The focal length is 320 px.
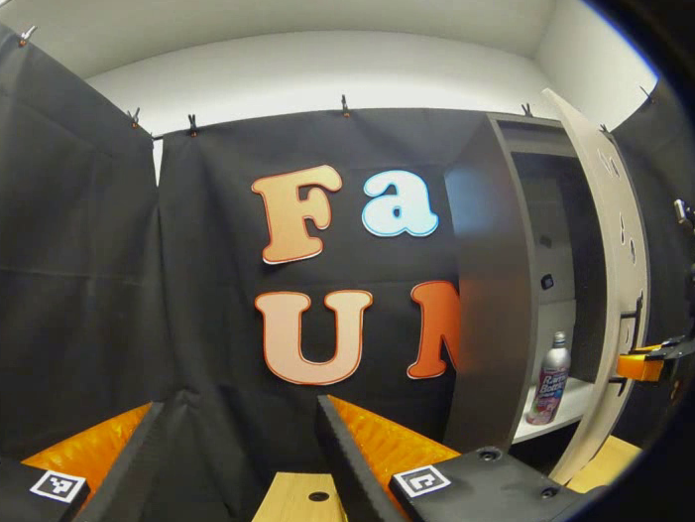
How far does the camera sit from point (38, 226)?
0.387 metres

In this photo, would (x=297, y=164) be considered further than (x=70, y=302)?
Yes

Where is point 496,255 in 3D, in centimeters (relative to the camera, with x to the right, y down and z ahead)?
(31.9, -1.1, 61.6)

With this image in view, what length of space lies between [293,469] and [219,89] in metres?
2.165

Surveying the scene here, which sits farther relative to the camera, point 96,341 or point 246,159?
point 246,159

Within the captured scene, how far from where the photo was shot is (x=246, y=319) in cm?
94.0

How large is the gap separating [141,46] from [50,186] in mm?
2015

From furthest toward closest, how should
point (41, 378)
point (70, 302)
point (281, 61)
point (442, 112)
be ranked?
1. point (281, 61)
2. point (442, 112)
3. point (70, 302)
4. point (41, 378)

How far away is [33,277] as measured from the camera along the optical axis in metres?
0.363

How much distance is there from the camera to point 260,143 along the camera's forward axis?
107.0 cm

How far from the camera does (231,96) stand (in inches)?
59.24

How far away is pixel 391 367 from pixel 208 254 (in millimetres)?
716

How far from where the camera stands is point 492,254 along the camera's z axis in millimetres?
636

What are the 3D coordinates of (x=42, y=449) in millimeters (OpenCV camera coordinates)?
(-505, 422, 271)

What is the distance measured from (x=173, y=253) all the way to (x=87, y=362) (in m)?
0.522

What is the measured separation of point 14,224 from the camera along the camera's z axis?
324 millimetres

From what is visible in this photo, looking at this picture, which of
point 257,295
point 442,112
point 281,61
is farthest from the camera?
point 281,61

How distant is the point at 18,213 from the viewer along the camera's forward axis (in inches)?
13.16

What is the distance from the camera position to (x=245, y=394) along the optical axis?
914 mm

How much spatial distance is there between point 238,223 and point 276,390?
635 mm

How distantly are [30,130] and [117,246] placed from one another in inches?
16.55

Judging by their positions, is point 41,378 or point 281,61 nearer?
point 41,378

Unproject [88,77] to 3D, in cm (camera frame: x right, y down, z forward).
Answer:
(-185.4, -172.8, 146.8)
